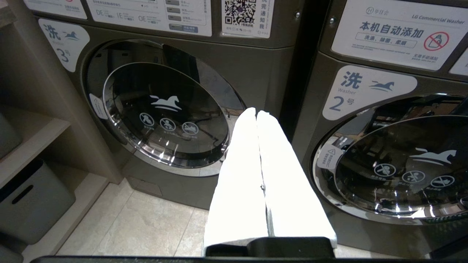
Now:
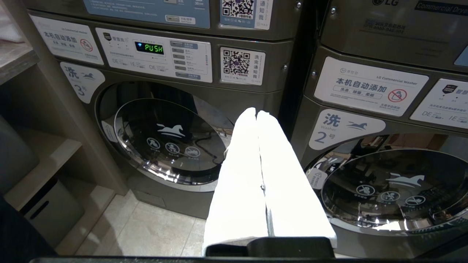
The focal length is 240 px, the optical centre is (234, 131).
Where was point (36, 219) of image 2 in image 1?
[19, 204]
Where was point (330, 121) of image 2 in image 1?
[350, 82]
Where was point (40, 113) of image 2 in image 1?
[22, 86]
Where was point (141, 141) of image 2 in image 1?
[133, 116]
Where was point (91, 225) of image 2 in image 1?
[81, 214]
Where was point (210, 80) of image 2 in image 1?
[209, 33]
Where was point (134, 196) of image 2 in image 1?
[129, 185]
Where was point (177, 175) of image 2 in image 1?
[172, 158]
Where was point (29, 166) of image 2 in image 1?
[10, 145]
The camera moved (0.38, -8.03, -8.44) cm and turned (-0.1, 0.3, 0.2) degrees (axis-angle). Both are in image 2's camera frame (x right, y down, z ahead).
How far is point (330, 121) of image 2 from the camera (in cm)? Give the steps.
Match in image 1: (350, 82)
Lens distortion: small
Corrected for the turn = (350, 82) rotated by (0.1, -0.3, -0.2) degrees = (348, 81)
Disparity in y = 81 - 121 = -40 px
Pixels from centre = 81 - 131 = -50 px
Depth = (focal length × move down - pixels from centre × move ahead) / disparity = (240 × (-8.03) - (-50) × (-8.44)) / (-40) = (-1927.2 - 422) / (-40) = -2349.2 / (-40) = 58.7 cm
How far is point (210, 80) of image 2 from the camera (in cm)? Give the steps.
Match in image 1: (209, 33)
Lens distortion: small
Corrected for the turn = (209, 33) rotated by (0.1, -0.3, -0.2) degrees = (207, 33)
Disparity in y = 33 - 80 = -47 px
Pixels from centre = 33 - 131 = -98 px
Depth = (focal length × move down - pixels from centre × move ahead) / disparity = (240 × (-8.03) - (-98) × (-8.44)) / (-47) = (-1927.2 - 827.12) / (-47) = -2754.32 / (-47) = 58.6 cm
